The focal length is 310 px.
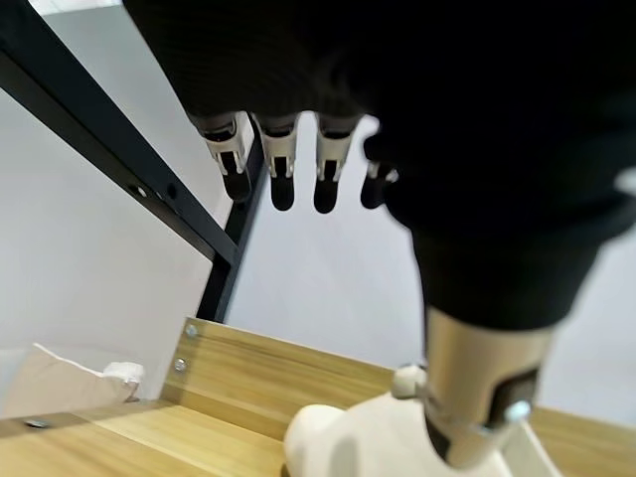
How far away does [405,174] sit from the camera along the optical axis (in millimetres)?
61

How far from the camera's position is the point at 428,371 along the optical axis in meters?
0.072

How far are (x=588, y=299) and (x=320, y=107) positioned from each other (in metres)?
0.383

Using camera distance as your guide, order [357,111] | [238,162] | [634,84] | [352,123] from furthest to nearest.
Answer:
1. [238,162]
2. [352,123]
3. [357,111]
4. [634,84]

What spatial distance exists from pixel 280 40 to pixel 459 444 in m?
0.096

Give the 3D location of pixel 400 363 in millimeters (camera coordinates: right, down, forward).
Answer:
(85, 115, 337)

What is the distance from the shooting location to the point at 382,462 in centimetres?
12.4

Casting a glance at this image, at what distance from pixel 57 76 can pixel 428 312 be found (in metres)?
0.166

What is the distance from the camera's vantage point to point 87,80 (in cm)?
14.1

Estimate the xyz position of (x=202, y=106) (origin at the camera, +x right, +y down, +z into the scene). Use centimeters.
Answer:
(-3.1, -3.9, 7.9)

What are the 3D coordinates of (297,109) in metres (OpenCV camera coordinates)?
(-0.006, -0.038, 0.079)

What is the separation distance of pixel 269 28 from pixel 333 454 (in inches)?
8.69

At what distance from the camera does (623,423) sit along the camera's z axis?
0.280 meters

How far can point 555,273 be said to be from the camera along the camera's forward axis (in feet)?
0.181

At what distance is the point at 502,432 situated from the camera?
0.244ft

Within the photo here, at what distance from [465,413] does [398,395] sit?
77 millimetres

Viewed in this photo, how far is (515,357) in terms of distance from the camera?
2.44 inches

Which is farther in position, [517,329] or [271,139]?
[271,139]

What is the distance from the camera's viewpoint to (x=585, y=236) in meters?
0.053

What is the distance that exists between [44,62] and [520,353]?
0.603 feet

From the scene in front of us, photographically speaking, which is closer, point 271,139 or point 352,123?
point 352,123

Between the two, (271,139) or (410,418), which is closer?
(410,418)

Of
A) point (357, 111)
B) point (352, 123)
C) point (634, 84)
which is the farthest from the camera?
point (352, 123)
